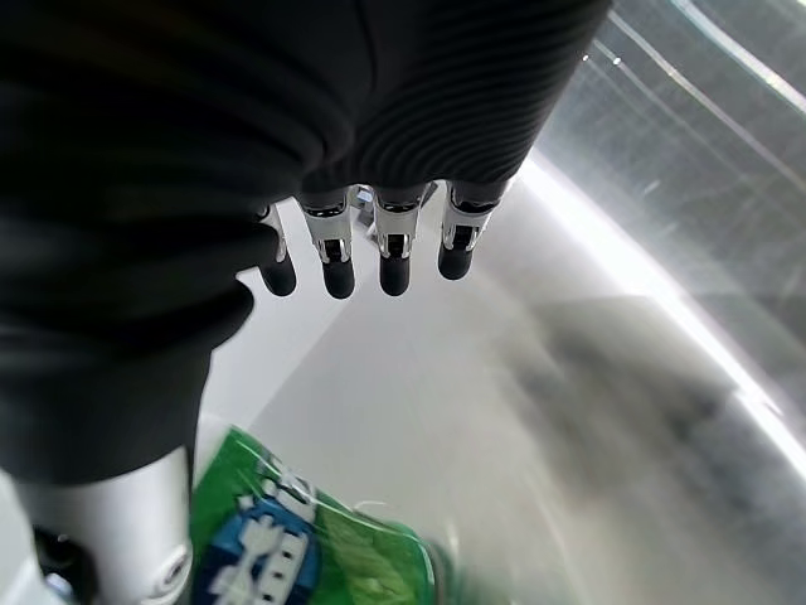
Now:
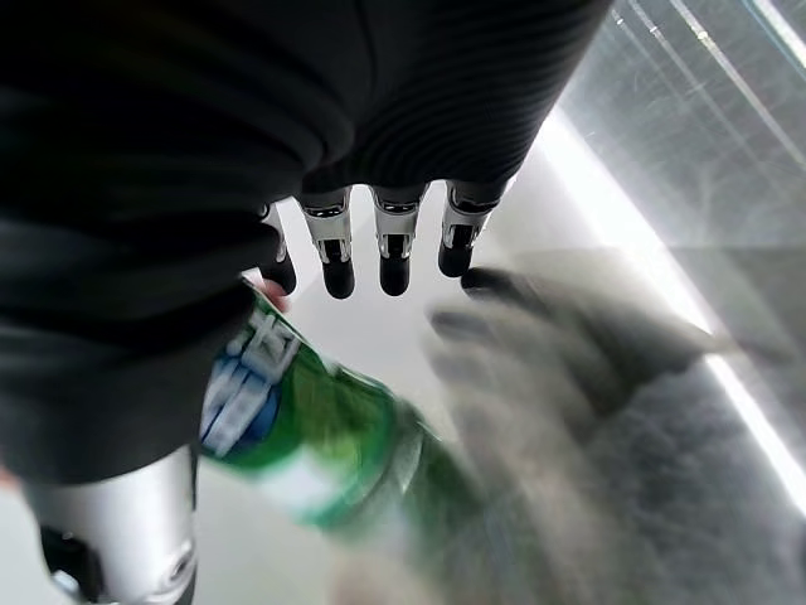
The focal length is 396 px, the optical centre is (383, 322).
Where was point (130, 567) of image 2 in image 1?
on the gripper
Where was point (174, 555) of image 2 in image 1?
on the gripper
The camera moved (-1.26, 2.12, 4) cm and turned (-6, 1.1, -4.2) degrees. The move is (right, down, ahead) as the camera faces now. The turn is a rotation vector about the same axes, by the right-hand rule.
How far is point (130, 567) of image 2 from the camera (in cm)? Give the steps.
In image 1: it moves with the camera, so can't triangulate
Depth ≈ 6.1 cm
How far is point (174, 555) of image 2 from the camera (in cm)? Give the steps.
In image 1: it moves with the camera, so can't triangulate
Depth ≈ 6.9 cm
